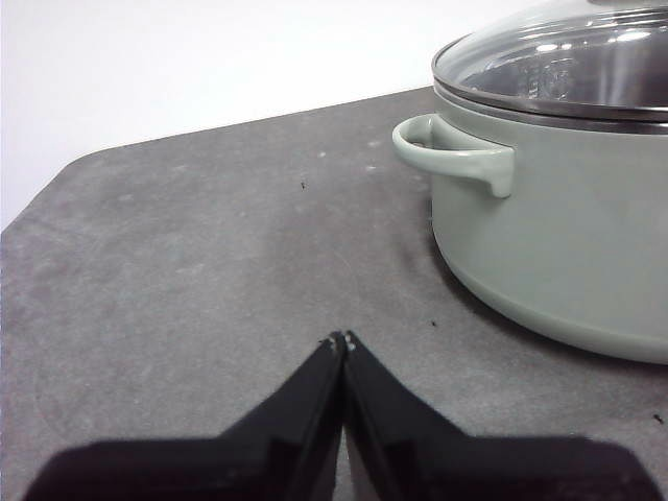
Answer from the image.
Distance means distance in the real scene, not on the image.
> I want to know how far point (437, 318) is from point (362, 429). A rough figure will do.
0.22 m
> Who's closer to the camera, point (362, 429) or point (145, 300)?
point (362, 429)
> What distance is point (74, 169) from the camera at? A rough figure will do.
0.70 m
